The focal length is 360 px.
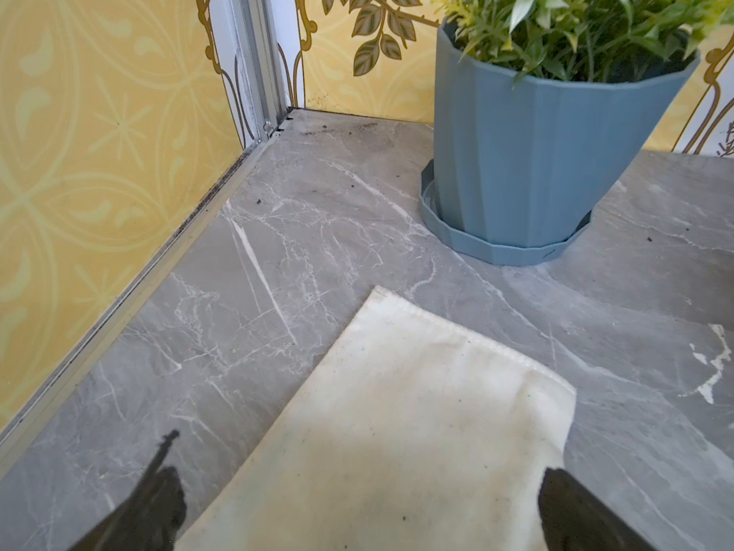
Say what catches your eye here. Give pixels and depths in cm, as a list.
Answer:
- blue potted plant (526,152): 19.9 cm
- cream cloth (396,406): 19.1 cm

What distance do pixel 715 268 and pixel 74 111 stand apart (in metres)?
0.46

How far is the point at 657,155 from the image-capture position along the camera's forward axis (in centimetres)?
37.2

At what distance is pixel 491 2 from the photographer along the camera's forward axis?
17.7 cm

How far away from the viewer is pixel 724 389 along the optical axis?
0.21 m

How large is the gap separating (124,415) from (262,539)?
10.5cm

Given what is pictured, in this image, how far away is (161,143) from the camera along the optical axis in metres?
0.33

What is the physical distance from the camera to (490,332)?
9.12 inches

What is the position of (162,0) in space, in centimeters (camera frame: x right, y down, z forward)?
(-17.2, -21.4, 30.3)

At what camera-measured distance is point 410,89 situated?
43.1cm

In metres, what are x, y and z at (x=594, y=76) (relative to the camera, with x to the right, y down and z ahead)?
(0.107, -0.087, 0.177)

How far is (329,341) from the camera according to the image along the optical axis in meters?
0.23

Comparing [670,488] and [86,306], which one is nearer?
[670,488]

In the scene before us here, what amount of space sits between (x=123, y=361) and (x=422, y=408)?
18.0cm

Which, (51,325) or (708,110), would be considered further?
(708,110)

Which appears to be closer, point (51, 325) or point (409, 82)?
point (51, 325)

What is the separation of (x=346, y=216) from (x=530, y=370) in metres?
0.18

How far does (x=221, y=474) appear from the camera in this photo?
17.4 cm
